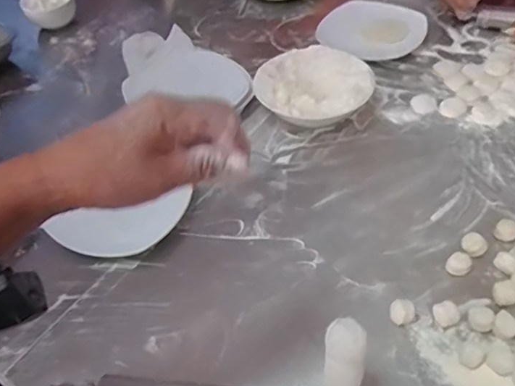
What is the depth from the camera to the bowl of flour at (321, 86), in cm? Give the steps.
Edges: (252, 86), (375, 86)
True size across the view ≈ 18.1 cm
Size in pixels = 375 - 252 = 123 px
Focal length ≈ 510 px
Distance from the camera = focal length · true size / size in pixels = 510 · 18.1 / 123 = 75.0 cm
